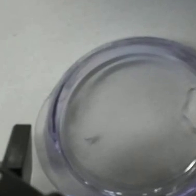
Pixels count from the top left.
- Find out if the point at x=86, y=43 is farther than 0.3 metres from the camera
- No.
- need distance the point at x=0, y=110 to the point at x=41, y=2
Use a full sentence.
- The real-world distance between the point at x=0, y=110 and the point at x=41, y=2 is approximately 0.051 metres.
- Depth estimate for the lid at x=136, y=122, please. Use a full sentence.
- Seen from the camera, the lid at x=136, y=122 lies at a depth of 0.170 metres.
